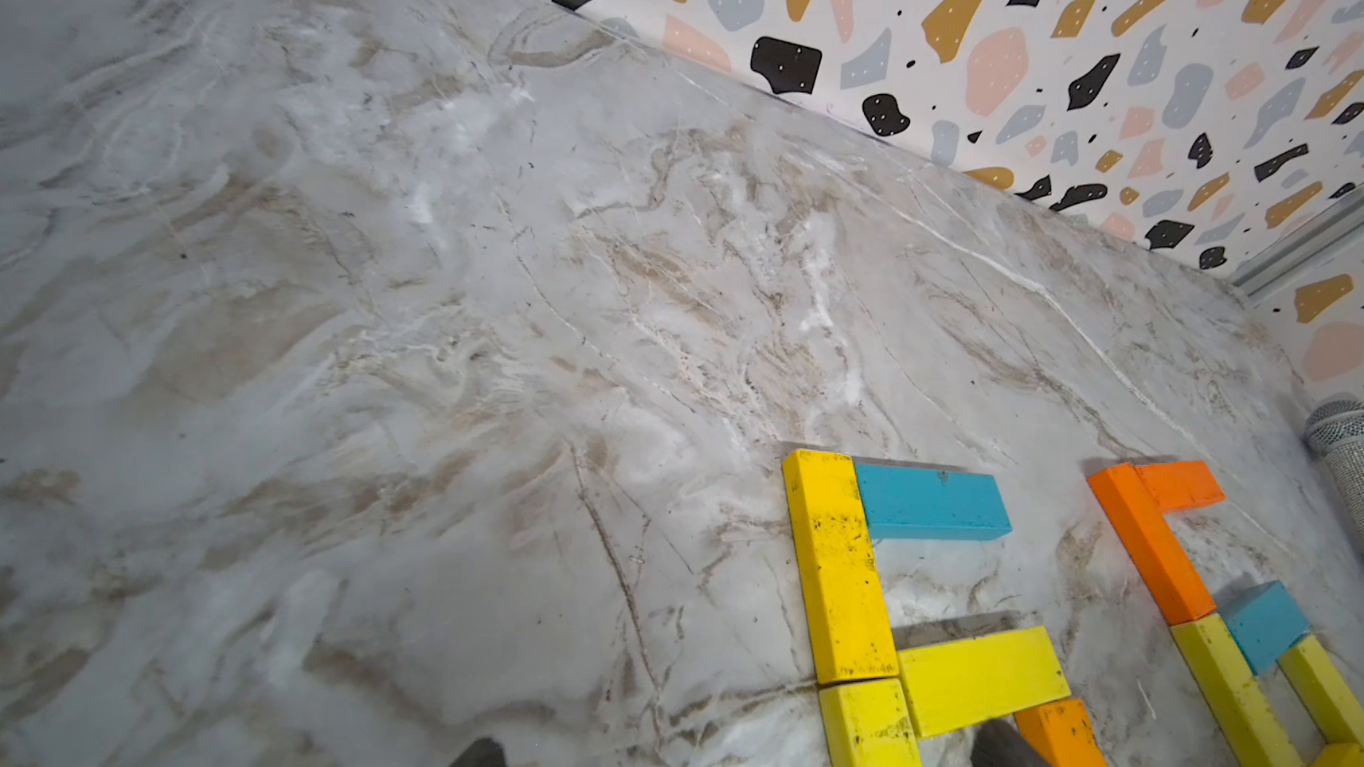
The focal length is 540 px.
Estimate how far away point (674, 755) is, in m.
0.176
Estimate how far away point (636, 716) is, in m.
0.177
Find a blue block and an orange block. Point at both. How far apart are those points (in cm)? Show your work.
Blue block: at (917, 502), depth ≈ 25.0 cm
Orange block: at (1178, 588), depth ≈ 30.3 cm
Gap in the image plane ≈ 17.4 cm
Depth gap = 30.3 − 25.0 = 5.3 cm
Distance = √(gap in the image plane² + depth gap²) = √(17.4² + 5.3²) = 18.2 cm
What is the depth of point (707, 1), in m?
0.375
